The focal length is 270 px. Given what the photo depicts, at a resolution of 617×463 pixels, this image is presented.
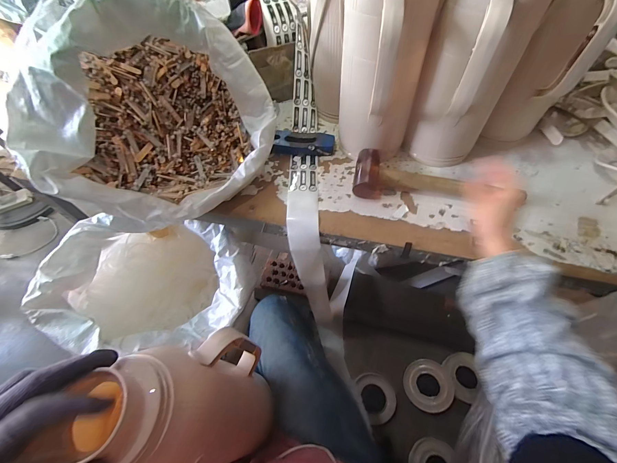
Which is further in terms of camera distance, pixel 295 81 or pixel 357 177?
pixel 295 81

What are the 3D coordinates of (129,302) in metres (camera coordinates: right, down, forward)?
(-0.420, 0.167, 0.641)

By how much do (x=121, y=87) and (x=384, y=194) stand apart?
0.543 m

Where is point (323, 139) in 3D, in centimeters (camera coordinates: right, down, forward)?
(3.2, -19.5, 57.6)

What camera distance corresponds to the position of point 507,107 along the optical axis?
498 mm

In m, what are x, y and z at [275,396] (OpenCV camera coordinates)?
(-0.059, 0.294, 0.486)

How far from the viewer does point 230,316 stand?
22.26 inches

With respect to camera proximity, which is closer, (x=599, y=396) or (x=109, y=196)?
(x=599, y=396)

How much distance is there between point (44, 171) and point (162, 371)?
0.365 m

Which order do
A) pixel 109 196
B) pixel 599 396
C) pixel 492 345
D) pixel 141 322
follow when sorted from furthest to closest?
pixel 141 322
pixel 109 196
pixel 492 345
pixel 599 396

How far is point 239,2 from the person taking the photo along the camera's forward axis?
691 millimetres

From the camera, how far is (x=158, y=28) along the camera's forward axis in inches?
16.82

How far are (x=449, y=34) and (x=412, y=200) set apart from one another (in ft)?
0.814

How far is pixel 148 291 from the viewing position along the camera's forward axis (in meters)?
0.658

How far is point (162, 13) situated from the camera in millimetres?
412

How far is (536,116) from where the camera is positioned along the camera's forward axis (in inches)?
20.44

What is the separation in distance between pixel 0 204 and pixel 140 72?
6.034 feet

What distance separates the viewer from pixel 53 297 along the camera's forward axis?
21.13 inches

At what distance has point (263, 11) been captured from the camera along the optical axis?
0.591m

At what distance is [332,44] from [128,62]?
40.7 centimetres

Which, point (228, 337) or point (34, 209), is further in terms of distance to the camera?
point (34, 209)

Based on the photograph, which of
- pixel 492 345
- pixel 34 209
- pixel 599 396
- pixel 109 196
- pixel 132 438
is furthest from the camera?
pixel 34 209

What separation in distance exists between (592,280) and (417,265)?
0.672 m
